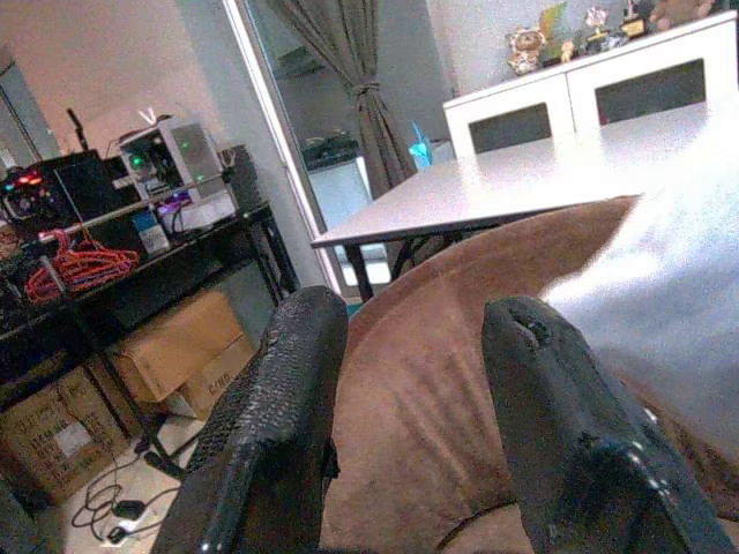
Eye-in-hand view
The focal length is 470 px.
Need the closer of the point at (411, 432) and the point at (516, 46) to the camera. -> the point at (411, 432)
i need the depth for the point at (351, 529) -> about 57.8 centimetres
How far off is the point at (476, 390) from whoever took this picture? -> about 67.7 centimetres
What's the depth to the brown backrest near (461, 347)? -> about 68.8 centimetres
Checking: how far is the point at (104, 509) from my camera right now? -> about 148.9 centimetres
